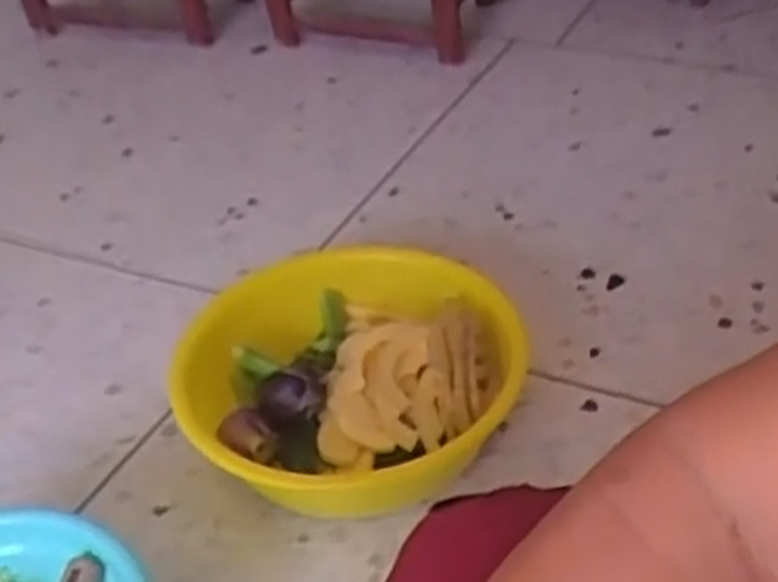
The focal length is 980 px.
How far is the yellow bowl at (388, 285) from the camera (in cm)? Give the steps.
Endpoints: (169, 380), (526, 380)
Physical size: about 38.7 cm
Size in the image = 526 - 169 = 357 px
Distance from the camera = focal length * physical size / size in the image = 980 * 38.7 / 357 = 106.2 cm
